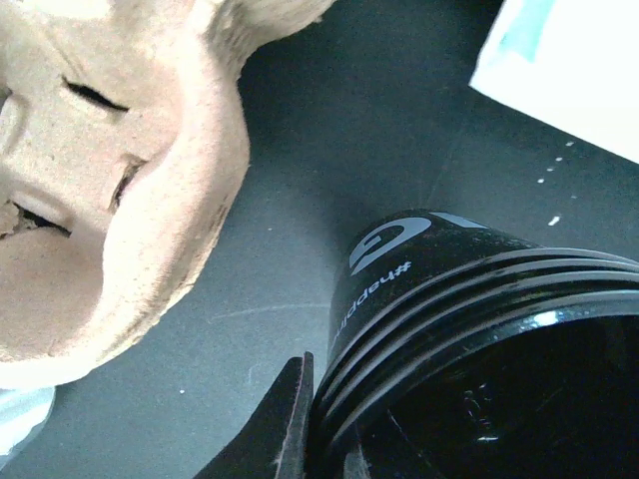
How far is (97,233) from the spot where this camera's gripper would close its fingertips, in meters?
0.089

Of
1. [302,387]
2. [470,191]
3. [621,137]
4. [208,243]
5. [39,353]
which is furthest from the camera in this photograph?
[470,191]

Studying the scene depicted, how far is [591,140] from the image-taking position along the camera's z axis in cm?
15.9

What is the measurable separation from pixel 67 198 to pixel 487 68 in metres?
0.157

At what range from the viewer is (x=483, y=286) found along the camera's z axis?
7.1cm

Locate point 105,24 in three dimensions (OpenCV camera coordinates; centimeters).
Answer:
(-4.9, -5.0, 8.8)

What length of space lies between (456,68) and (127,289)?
0.160m

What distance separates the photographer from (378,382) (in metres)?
0.067

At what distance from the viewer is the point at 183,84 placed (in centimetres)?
8.8

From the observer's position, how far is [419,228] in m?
0.136

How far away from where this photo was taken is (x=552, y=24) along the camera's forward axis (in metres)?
0.120

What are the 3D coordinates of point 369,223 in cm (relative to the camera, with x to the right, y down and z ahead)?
(2.3, -0.9, 18.0)

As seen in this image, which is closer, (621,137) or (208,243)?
(208,243)

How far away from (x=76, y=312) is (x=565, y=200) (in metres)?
0.202

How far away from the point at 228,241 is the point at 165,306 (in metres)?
0.074

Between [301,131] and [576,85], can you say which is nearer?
[576,85]

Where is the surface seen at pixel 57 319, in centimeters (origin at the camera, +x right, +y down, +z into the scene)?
(-7.0, 2.1, 10.3)

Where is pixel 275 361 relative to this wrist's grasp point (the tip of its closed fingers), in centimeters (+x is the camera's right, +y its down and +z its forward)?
(-2.2, 2.4, 9.2)

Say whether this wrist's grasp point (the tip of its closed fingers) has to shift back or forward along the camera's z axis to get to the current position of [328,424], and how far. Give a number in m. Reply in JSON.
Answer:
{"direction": "back", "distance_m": 0.030}

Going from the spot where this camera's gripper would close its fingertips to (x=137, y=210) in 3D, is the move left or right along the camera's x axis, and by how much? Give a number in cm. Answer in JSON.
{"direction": "left", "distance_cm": 4.3}

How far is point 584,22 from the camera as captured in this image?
0.111 meters

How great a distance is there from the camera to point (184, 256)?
9.9 centimetres

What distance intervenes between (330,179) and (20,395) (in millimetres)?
162

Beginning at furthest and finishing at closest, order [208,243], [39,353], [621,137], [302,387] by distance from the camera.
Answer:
[621,137] → [208,243] → [39,353] → [302,387]

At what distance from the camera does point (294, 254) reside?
18.1cm

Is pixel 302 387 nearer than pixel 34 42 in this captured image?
Yes

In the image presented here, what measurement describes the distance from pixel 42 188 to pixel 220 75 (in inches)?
3.08
